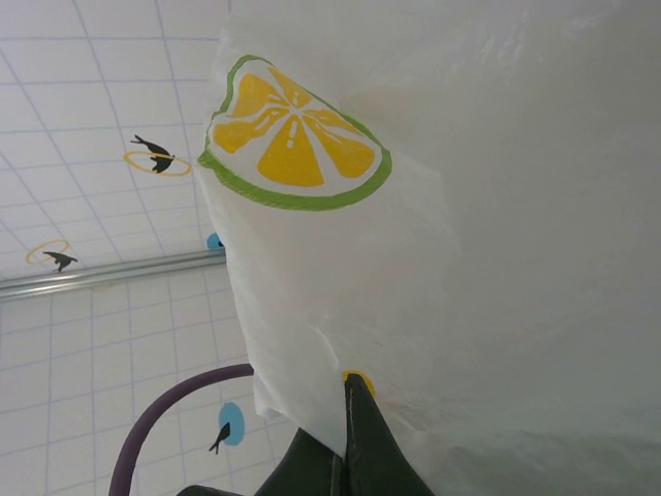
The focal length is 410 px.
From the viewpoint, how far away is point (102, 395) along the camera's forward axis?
800mm

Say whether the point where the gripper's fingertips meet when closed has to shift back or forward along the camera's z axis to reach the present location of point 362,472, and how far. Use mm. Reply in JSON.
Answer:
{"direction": "back", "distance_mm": 39}

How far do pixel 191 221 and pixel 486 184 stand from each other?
2.365ft

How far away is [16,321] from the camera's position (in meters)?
0.83

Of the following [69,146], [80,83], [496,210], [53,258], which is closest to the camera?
[496,210]

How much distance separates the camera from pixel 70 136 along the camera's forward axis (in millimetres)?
583

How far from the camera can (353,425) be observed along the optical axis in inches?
2.70

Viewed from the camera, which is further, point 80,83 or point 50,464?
point 50,464

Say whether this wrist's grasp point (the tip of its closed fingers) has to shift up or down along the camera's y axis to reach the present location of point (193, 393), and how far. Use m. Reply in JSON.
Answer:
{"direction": "down", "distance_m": 0.264}

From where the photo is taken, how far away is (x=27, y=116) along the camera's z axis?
53.8cm

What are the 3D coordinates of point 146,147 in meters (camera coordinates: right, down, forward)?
(-0.298, -0.161, 0.637)

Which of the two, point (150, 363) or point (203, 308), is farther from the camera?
point (203, 308)

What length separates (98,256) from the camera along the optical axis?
0.86 metres

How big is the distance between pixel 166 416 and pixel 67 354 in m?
0.24

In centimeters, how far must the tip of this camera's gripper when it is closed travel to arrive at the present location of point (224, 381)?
82.6

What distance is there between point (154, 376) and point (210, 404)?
13.0 centimetres

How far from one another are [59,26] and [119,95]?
104 millimetres

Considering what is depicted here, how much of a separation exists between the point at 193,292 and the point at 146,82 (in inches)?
20.34

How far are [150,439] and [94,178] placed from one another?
502 mm

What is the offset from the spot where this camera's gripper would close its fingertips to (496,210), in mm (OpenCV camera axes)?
(90, -56, 133)

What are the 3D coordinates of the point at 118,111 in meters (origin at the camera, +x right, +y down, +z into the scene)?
(-0.306, -0.195, 0.567)

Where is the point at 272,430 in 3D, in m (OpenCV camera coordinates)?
(-0.127, 0.371, 0.822)

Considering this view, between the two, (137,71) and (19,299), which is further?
(19,299)

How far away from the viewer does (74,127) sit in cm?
57.1

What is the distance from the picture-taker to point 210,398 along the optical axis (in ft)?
2.73

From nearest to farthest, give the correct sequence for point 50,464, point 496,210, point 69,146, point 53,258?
point 496,210, point 69,146, point 50,464, point 53,258

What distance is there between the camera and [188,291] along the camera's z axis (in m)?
0.93
